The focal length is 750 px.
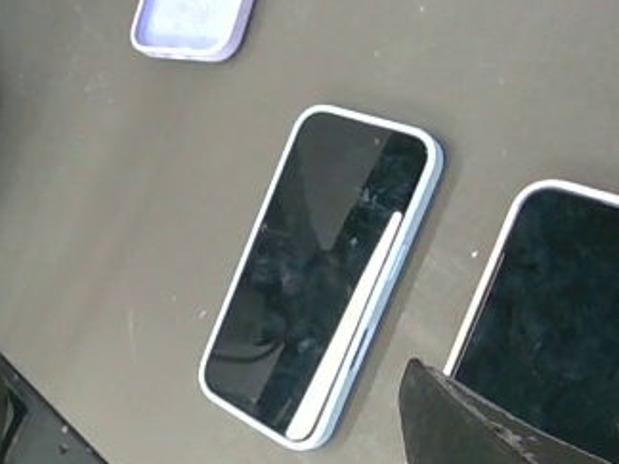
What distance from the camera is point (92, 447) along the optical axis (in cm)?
40.5

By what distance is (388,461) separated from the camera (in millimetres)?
320

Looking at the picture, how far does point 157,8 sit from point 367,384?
25.4 cm

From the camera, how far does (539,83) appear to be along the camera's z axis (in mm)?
322

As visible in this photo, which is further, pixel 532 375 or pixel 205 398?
pixel 205 398

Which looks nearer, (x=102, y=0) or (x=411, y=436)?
(x=411, y=436)

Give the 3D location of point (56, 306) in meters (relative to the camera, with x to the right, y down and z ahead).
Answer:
(-0.154, 0.045, 0.440)

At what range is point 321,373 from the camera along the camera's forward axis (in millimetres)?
332

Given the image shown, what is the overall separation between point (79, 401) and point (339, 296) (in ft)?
0.59

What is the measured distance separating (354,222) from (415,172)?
0.112 ft

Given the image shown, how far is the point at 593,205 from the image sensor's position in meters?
0.29

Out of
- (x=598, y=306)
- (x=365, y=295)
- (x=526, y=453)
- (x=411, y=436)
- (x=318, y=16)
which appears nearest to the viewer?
(x=526, y=453)

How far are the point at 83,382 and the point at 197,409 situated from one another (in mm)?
86

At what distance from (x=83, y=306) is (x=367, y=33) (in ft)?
0.72

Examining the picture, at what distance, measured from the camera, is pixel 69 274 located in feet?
1.44

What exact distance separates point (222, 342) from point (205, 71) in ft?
0.51

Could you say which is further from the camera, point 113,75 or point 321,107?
point 113,75

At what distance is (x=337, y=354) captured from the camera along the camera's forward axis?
0.33 metres

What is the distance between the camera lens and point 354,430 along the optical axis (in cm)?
33.0

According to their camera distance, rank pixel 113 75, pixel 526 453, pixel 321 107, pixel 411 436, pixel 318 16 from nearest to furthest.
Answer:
pixel 526 453, pixel 411 436, pixel 321 107, pixel 318 16, pixel 113 75

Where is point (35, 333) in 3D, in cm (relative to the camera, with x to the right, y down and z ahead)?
(-17.0, 6.3, 44.6)

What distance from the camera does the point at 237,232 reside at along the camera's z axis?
38.4 cm

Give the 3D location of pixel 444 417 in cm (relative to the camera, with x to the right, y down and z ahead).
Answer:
(2.2, 3.0, 12.3)
